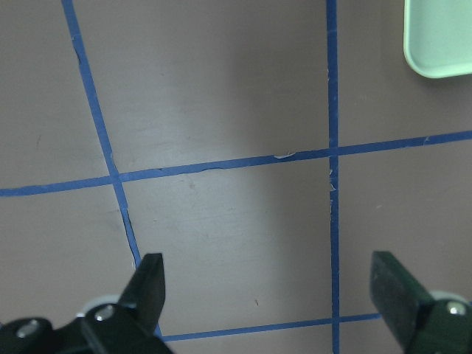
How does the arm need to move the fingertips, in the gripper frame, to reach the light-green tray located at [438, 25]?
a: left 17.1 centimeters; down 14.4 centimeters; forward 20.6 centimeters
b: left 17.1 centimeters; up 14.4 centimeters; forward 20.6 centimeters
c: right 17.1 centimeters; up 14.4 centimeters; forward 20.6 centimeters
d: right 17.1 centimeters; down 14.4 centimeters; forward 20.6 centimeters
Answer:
c
